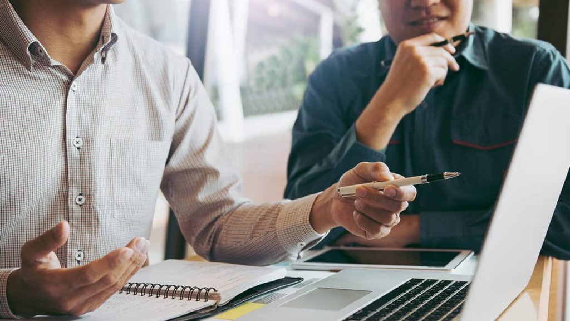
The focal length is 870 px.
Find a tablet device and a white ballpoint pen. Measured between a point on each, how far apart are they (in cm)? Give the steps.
Tablet device: pixel (382, 258), depth: about 118.3 cm
White ballpoint pen: pixel (398, 182), depth: about 94.4 cm
Offset in the image plane: about 11.0 cm
Depth offset = 118.3 - 94.4 = 23.9 cm
Straight-line distance = sqrt(offset in the image plane^2 + depth offset^2) = sqrt(11.0^2 + 23.9^2) = 26.3 cm
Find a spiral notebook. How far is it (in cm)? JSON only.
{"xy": [181, 289], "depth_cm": 96.0}
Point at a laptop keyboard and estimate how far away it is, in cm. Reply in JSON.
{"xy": [418, 301], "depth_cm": 89.4}
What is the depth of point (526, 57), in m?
1.35
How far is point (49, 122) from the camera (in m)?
1.09
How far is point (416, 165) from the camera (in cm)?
138.3
